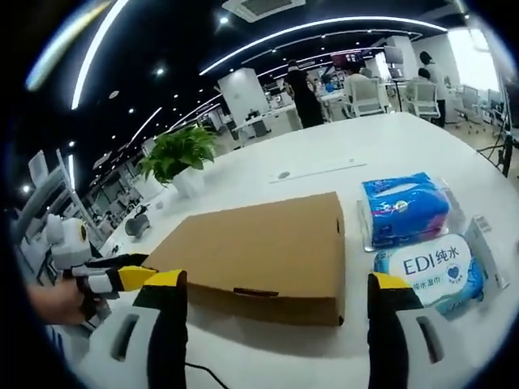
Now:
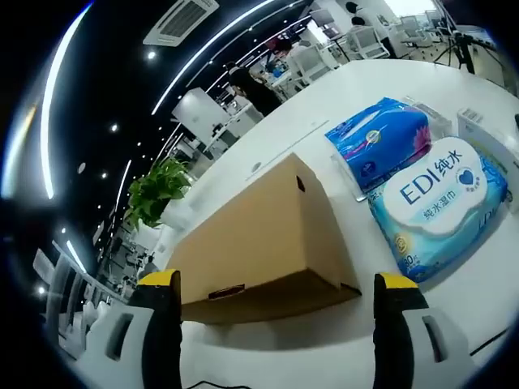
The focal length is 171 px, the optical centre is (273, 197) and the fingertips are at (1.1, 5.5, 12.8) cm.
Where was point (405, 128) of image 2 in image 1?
[428, 211]
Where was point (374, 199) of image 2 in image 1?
[382, 258]
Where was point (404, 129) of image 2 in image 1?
[426, 211]
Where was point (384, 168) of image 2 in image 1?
[397, 234]
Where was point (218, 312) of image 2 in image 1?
[221, 301]
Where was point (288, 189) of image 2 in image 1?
[326, 225]
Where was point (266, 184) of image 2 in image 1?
[303, 207]
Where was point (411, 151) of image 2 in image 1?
[424, 228]
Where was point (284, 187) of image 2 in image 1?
[321, 221]
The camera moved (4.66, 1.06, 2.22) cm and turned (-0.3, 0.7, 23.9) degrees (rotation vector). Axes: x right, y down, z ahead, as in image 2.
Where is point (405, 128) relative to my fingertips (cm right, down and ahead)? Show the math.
Same point in image 1: (428, 211)
Lens distortion: too large to triangulate
Estimated depth ~ 14.6 cm
Right of the camera ~ 15.9 cm
Down from the camera ~ -8.3 cm
From the fingertips = (right, down, depth) - fingertips = (15.9, -8.3, 14.6) - (1.1, 5.5, 12.8) = (14.8, -13.8, 1.8) cm
If I closed now, would that point be between the fingertips? no
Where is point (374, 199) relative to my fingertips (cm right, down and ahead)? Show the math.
Same point in image 1: (382, 258)
Lens distortion: too large to triangulate
Estimated depth ~ 13.9 cm
Right of the camera ~ 9.4 cm
Down from the camera ~ 0.2 cm
From the fingertips = (right, down, depth) - fingertips = (9.4, 0.2, 13.9) - (1.1, 5.5, 12.8) = (8.3, -5.3, 1.1) cm
If I closed now, would that point be between the fingertips? no
